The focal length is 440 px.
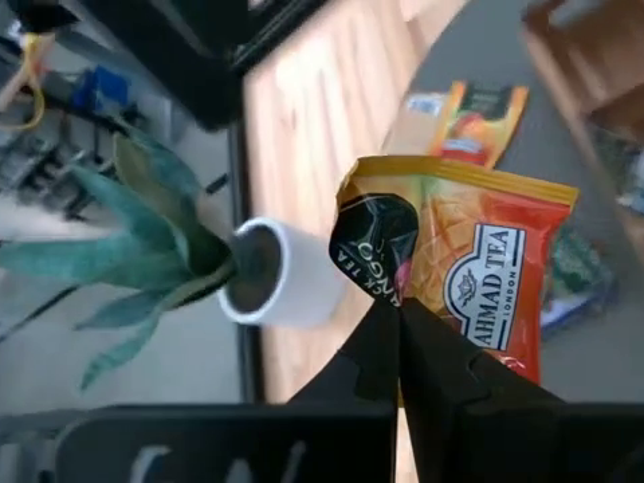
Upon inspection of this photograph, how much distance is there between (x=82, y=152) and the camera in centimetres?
266.8

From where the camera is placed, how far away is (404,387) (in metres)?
0.09

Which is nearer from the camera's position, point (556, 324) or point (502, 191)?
point (502, 191)

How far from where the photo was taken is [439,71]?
1.266 ft

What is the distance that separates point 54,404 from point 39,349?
0.57 m

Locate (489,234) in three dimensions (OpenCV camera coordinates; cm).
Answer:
(4.3, -0.2, 10.8)

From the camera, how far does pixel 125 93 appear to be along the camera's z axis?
3.06 m

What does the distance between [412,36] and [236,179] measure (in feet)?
0.85

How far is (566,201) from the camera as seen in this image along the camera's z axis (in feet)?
0.35

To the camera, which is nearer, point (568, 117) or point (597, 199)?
point (568, 117)

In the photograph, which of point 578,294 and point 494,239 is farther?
point 578,294

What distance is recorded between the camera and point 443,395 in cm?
6.3

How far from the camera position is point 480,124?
33.8cm

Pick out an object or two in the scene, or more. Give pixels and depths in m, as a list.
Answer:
- orange-yellow tea sachet [468, 269]: 0.107 m
- potted green plant [269, 269]: 0.377 m

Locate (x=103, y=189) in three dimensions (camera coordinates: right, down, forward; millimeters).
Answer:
(-146, -35, 306)

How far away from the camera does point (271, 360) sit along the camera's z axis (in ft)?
1.47

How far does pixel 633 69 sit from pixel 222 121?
285 millimetres

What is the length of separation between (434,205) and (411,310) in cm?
3.2
